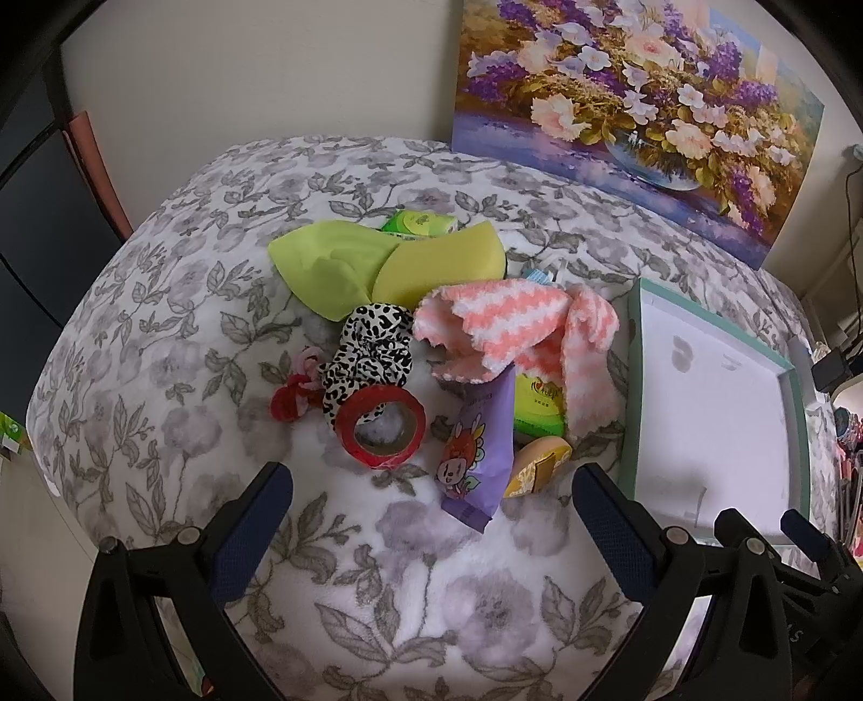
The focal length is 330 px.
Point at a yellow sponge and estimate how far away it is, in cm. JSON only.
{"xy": [472, 254], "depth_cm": 22.1}
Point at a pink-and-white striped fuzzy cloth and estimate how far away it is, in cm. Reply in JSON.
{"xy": [555, 334], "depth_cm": 20.7}
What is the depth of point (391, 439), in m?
0.23
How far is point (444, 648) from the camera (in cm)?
15.8
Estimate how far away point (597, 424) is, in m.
0.22
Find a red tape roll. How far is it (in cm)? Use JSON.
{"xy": [364, 400], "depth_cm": 19.8}
